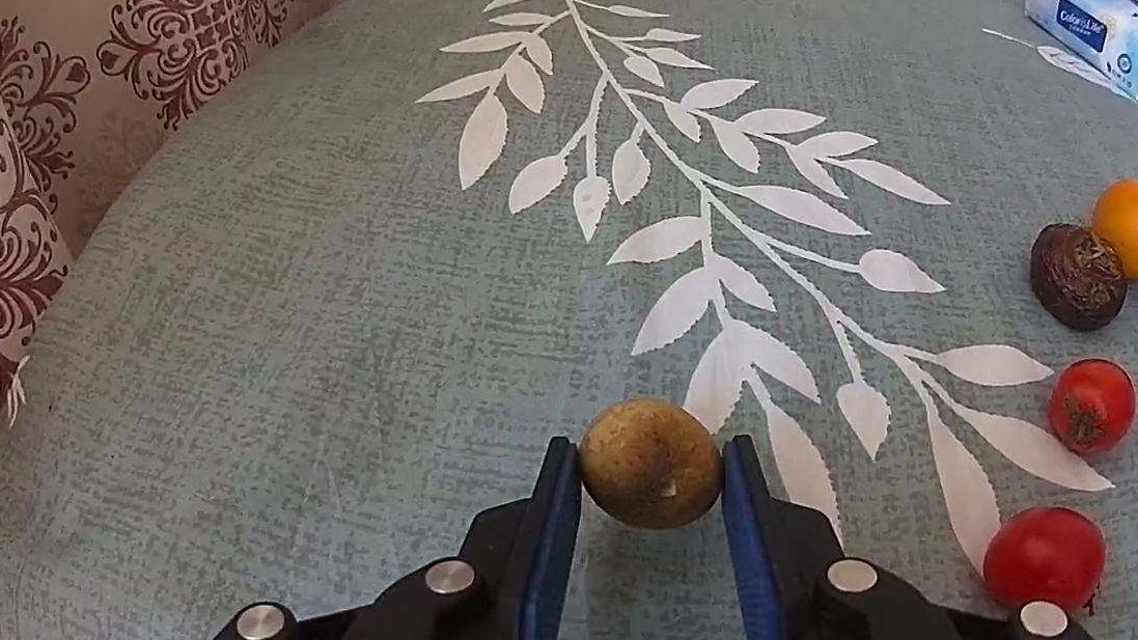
In a mirror-image copy of this photo, is the brown round fruit at (647, 457) to the right or left of the orange at (1137, 223)?
=> right
If the orange at (1137, 223) were pushed straight away from the brown round fruit at (647, 457), which way would it move from the camera's view, left or right?
=> right
Reading the photo left to right like a line of English text, do you come to the tissue box at (1114, 31) after or before the photo's centre?
=> after
